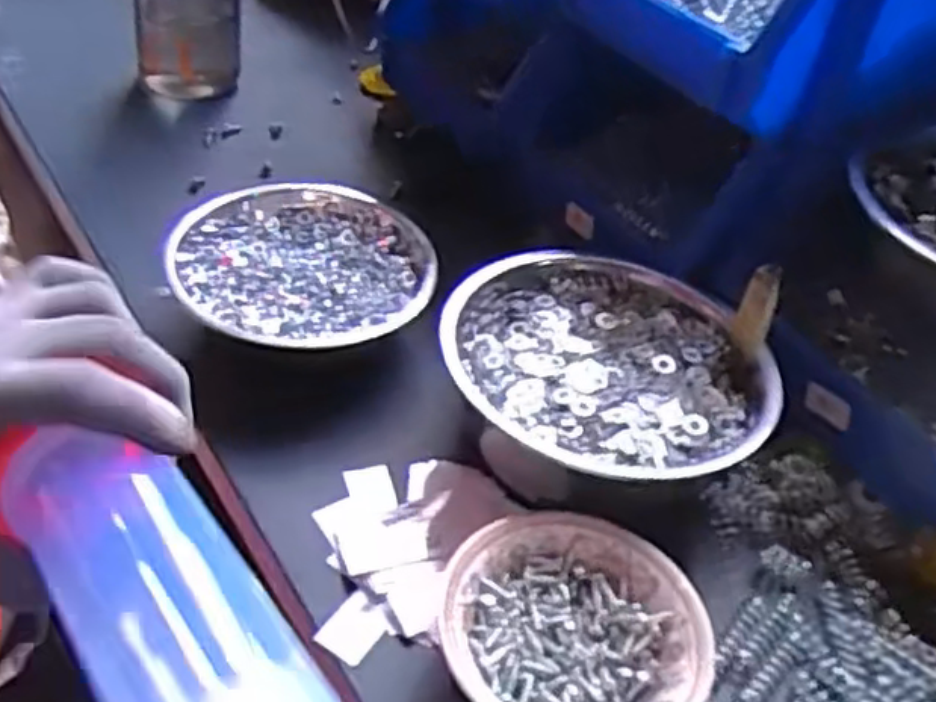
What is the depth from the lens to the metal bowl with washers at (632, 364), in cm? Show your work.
Edge pixels: (449, 377), (781, 377)
Actual size across the line of sight ≈ 19.5 cm
Size in pixels = 781 - 449 = 332 px
Focal length ≈ 950 px
Depth = focal length · actual size / size in pixels = 950 · 19.5 / 332 = 55.8 cm
